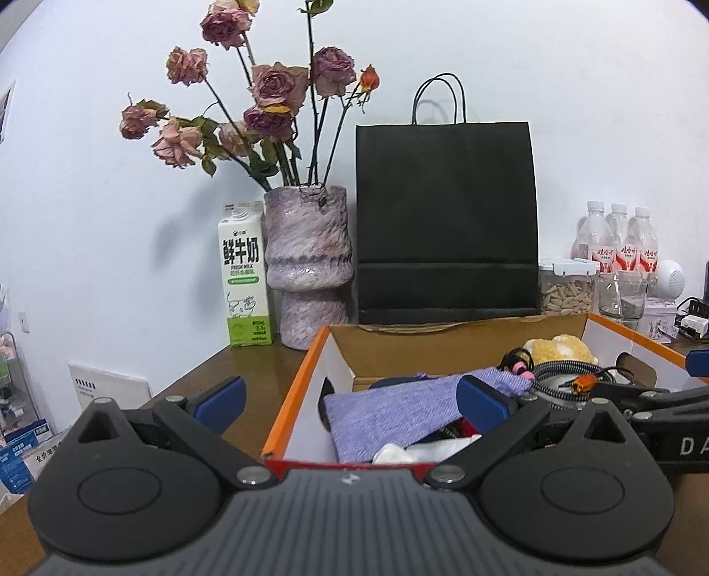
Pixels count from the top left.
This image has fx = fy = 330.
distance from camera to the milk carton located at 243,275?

51.3 centimetres

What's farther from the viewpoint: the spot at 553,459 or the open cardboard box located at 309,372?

the open cardboard box located at 309,372

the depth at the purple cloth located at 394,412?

22.4 centimetres

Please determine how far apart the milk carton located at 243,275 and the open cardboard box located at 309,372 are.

31.3 centimetres

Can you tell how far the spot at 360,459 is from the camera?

19.2 centimetres

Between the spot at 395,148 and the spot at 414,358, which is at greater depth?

the spot at 395,148

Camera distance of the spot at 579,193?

48.1 centimetres

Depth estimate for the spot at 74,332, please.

77.7 centimetres

